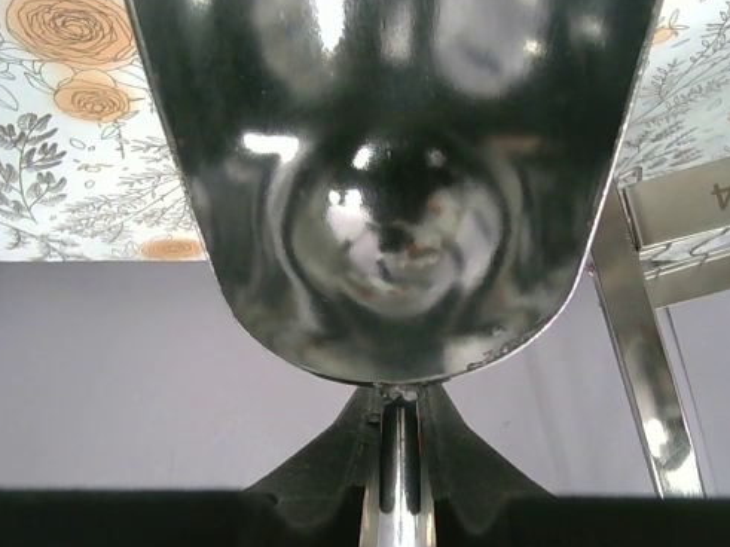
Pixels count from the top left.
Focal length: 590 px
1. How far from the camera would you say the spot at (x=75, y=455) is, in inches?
roughly 15.9 inches
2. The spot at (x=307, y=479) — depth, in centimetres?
roughly 7.4 centimetres
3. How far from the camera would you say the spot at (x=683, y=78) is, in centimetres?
roughly 27.4 centimetres
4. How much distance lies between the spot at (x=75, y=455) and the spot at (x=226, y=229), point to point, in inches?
roughly 14.8 inches
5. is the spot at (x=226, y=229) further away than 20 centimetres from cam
no
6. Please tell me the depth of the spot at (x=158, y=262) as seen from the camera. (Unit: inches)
roughly 18.0 inches
